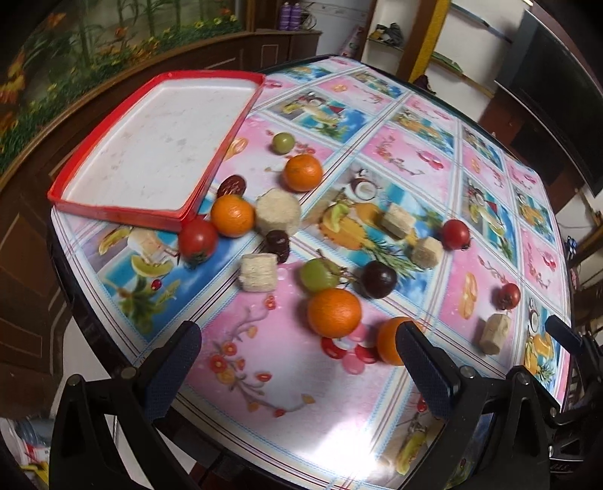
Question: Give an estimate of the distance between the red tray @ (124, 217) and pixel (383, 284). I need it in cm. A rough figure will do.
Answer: 21 centimetres

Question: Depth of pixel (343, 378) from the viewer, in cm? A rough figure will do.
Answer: 14 centimetres

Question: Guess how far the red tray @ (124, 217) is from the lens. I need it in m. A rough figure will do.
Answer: 0.15 metres

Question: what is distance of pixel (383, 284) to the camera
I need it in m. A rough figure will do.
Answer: 0.15 metres

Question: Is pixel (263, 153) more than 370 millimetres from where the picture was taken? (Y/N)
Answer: N

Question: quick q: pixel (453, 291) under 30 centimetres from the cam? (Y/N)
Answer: Y

